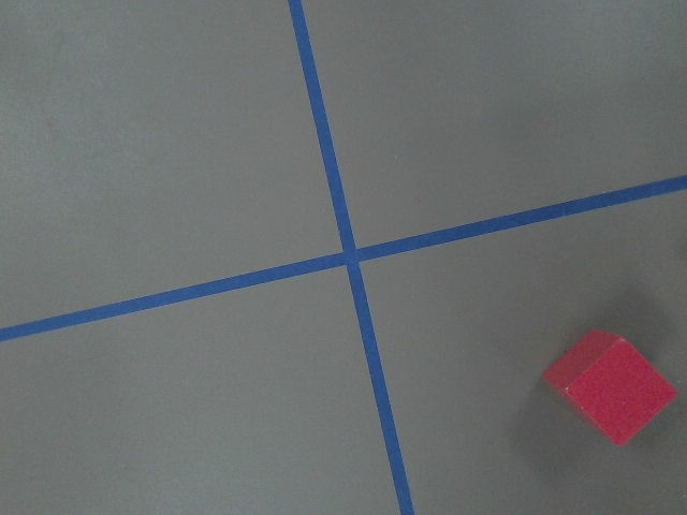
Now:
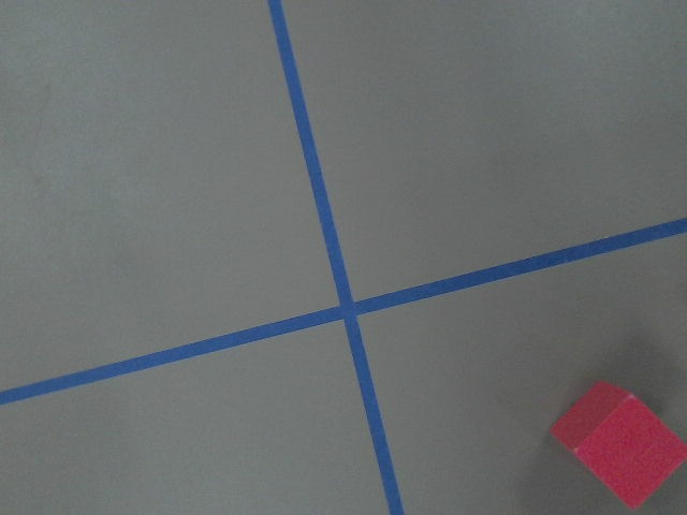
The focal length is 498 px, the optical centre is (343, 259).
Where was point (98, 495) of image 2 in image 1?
[104, 429]
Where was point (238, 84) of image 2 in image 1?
[249, 33]
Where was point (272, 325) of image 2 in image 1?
[276, 270]
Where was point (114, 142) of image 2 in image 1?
[125, 87]
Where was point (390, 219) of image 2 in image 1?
[394, 169]
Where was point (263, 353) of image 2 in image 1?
[268, 296]
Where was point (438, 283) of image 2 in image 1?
[439, 233]
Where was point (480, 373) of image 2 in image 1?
[477, 320]
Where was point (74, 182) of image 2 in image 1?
[85, 126]
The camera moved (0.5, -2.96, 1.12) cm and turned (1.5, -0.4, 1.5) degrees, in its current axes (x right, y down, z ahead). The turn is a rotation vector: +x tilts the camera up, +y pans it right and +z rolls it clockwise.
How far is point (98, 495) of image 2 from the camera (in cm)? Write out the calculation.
Same point in image 1: (104, 429)
Lens distortion: small
Without the rotation = (104, 429) rotated by (-1.5, 0.4, -1.5) degrees = (111, 449)
Shift in y = 449 - 495 = -46 px
Pixels from centre = 449 - 259 = 190 px
Depth = (focal length × move down - pixels from centre × move ahead) / shift = (498 × (-2.96) - 190 × 1.12) / (-46) = (-1474.08 - 212.8) / (-46) = -1686.88 / (-46) = 36.7 cm
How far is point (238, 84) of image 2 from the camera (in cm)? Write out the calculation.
Same point in image 1: (249, 33)
Lens distortion: small
Without the rotation = (249, 33) rotated by (-1.5, 0.4, -1.5) degrees = (248, 51)
Shift in y = 51 - 84 = -33 px
Pixels from centre = 51 - 259 = -208 px
Depth = (focal length × move down - pixels from centre × move ahead) / shift = (498 × (-2.96) - (-208) × 1.12) / (-33) = (-1474.08 - (-232.96)) / (-33) = -1241.12 / (-33) = 37.6 cm
